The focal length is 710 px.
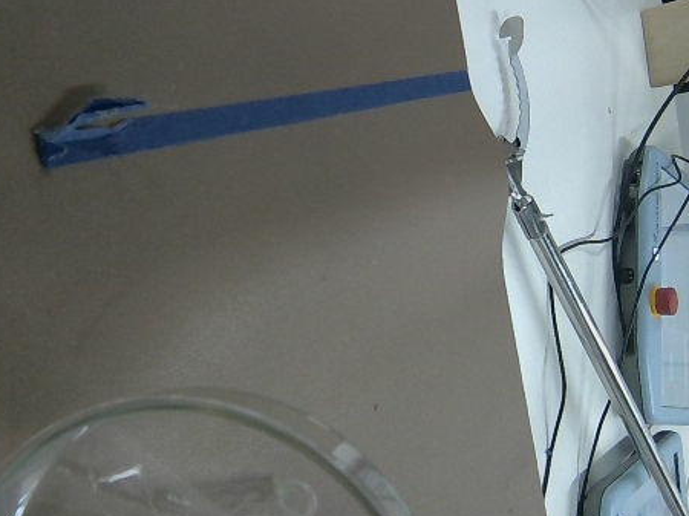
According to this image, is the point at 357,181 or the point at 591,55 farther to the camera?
the point at 591,55

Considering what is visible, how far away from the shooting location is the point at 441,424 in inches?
12.33

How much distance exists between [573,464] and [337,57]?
1.659 ft

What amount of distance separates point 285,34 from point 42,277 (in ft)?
0.408

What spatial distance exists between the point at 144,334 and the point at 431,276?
0.473 ft

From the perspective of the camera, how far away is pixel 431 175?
31.6 cm

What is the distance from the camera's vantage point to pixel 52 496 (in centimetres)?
18.5

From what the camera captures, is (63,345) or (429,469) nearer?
(63,345)

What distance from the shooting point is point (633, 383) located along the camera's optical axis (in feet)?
2.369

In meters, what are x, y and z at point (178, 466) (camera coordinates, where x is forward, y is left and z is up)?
(0.212, 0.049, -0.062)

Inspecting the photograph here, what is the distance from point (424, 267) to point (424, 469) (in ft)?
0.284

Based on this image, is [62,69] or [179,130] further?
[179,130]

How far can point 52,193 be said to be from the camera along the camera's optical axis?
0.188m

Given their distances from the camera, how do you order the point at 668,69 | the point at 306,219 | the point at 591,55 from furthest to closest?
the point at 668,69, the point at 591,55, the point at 306,219

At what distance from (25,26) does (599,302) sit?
63.2cm

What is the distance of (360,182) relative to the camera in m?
0.281

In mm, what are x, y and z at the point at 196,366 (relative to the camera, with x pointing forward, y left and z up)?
(219, 45, -33)

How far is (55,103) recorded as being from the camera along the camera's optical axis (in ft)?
0.622

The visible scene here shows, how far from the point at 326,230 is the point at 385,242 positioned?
3.4 cm

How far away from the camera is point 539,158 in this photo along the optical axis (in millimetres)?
626

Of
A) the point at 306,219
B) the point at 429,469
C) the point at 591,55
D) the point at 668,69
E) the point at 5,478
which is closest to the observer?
the point at 5,478

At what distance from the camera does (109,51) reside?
0.202 m

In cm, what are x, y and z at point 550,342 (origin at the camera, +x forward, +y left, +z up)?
(62.6, -18.1, -7.4)
